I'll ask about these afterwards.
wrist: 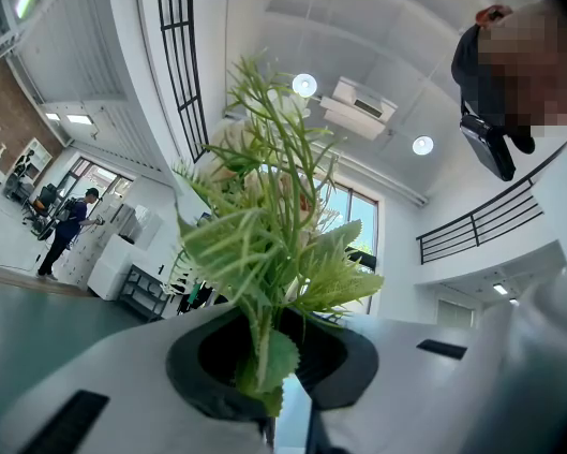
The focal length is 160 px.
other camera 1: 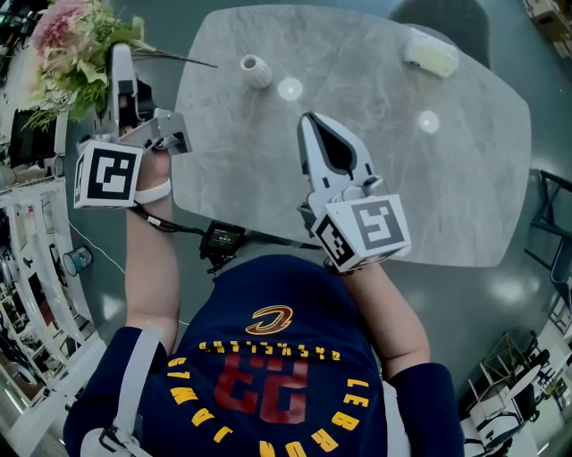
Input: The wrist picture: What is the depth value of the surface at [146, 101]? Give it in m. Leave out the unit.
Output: 1.26
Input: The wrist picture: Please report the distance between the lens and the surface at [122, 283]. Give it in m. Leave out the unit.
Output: 1.95
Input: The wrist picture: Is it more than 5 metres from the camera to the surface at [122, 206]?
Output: No
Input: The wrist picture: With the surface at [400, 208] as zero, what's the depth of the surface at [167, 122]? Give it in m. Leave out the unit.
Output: -2.74
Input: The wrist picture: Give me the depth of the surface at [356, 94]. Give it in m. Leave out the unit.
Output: 2.78
